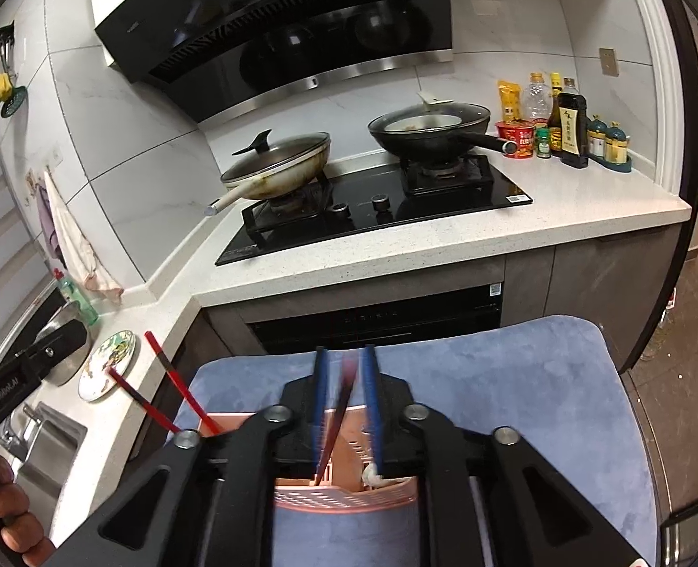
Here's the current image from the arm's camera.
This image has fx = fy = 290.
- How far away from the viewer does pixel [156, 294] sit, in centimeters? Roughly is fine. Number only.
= 64
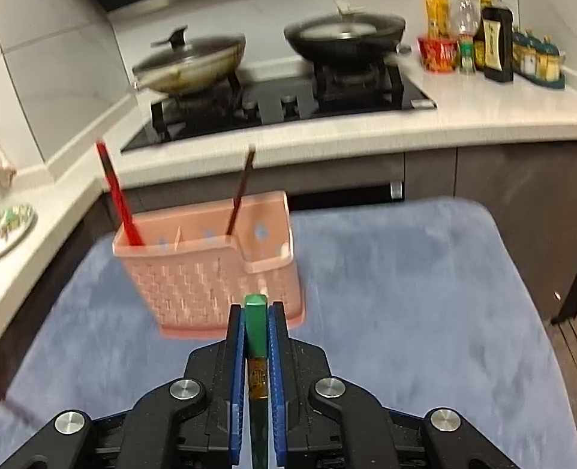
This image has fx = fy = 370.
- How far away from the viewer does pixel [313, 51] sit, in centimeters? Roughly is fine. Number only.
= 83
